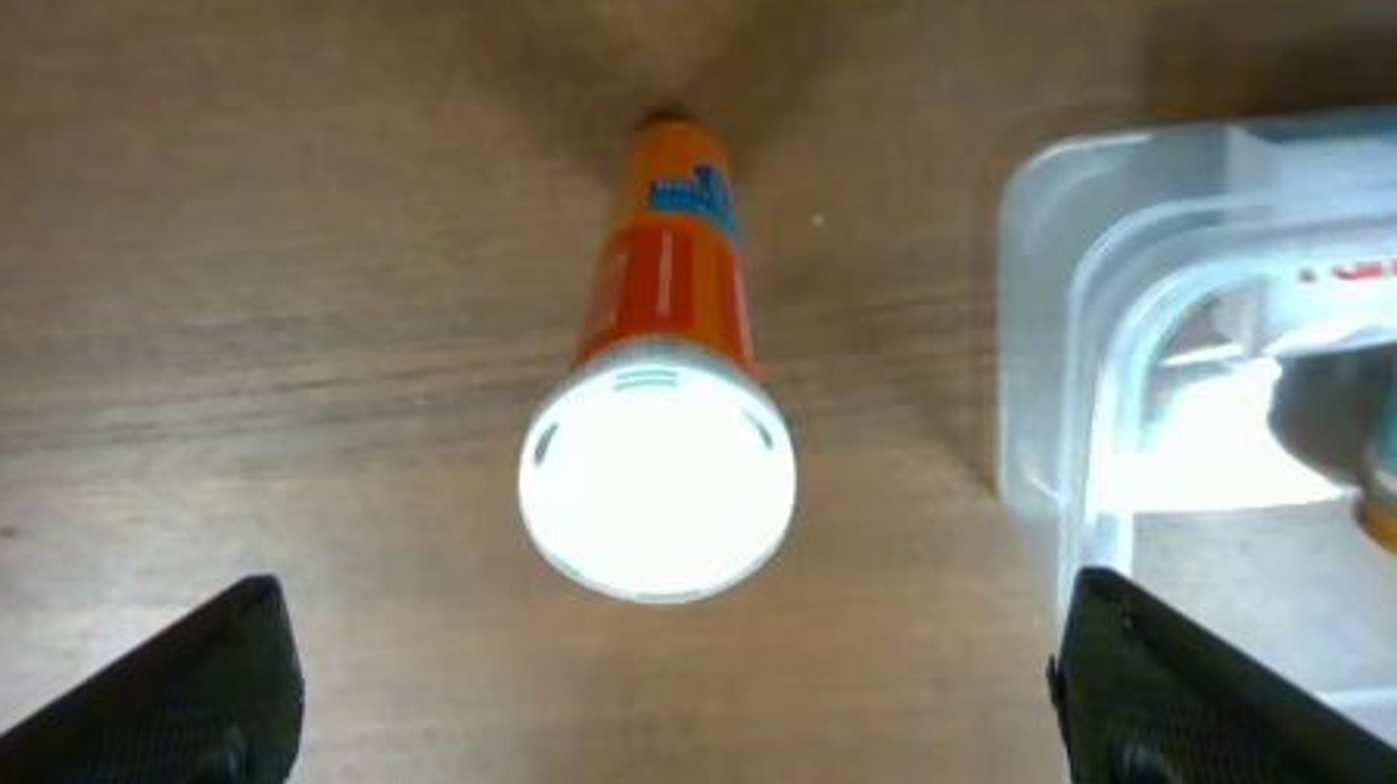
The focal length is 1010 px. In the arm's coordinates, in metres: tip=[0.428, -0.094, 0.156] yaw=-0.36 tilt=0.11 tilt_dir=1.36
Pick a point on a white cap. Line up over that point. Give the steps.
White cap: pixel (661, 455)
Going straight down, the gripper lands at: (683, 454)
Error right in the image ≈ -0.003 m
Error up in the image ≈ 0.000 m
Image right, in the arm's axes = (cos(yaw), sin(yaw)) = (cos(-0.36), sin(-0.36)) = (0.936, -0.352)
Image up, in the arm's axes = (-sin(yaw), cos(yaw)) = (0.352, 0.936)
Move = error right · image right + error up · image up = -0.003 · (0.936, -0.352) + 0.000 · (0.352, 0.936) = (-0.003, 0.001) m
Goal = tip + move = (0.428, -0.094) + (-0.003, 0.001) = (0.425, -0.093) m
Distance to move = √((-0.003)² + 0.001²) = 0.003 m
Already lined up (within 0.02 m)? 0.003 < 0.02, so yes
